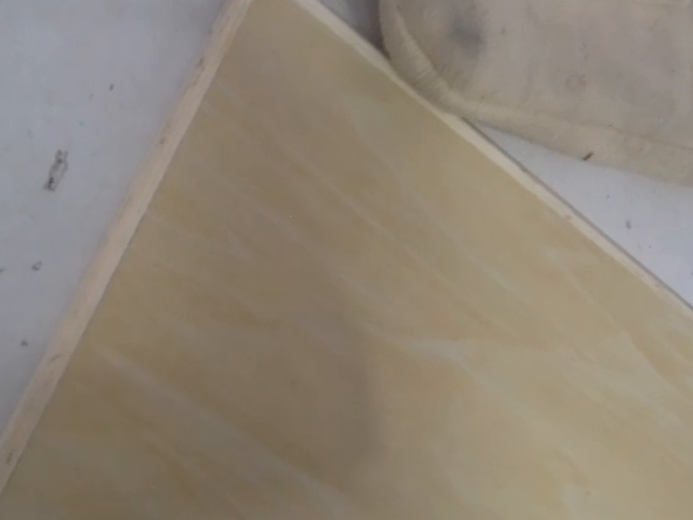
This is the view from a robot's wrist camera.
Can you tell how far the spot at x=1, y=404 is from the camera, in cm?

8.7

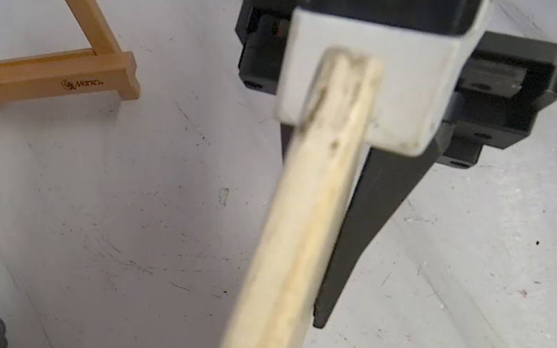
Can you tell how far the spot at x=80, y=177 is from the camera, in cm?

43.0

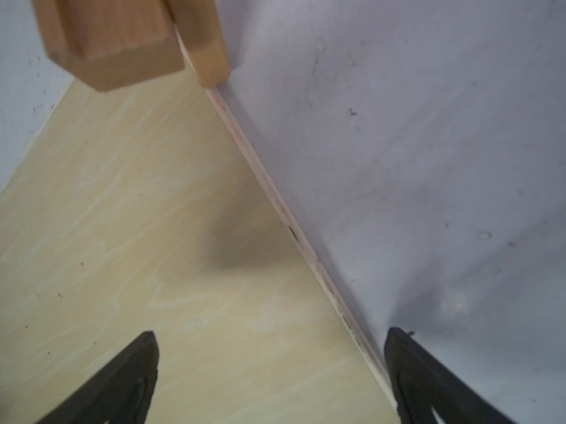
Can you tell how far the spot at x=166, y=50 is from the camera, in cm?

6.4

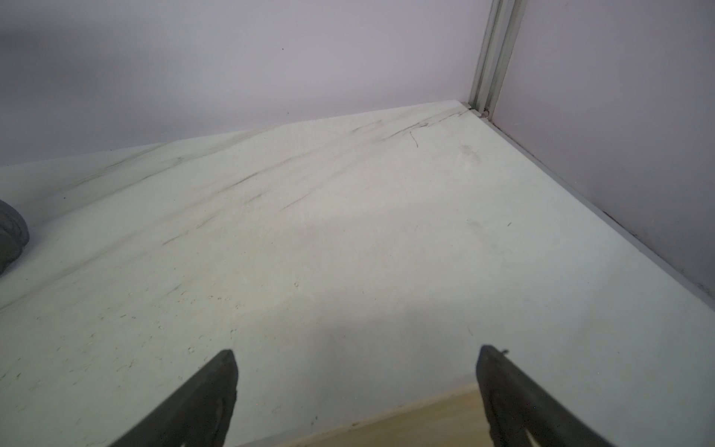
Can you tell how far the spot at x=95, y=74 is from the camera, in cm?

30.4

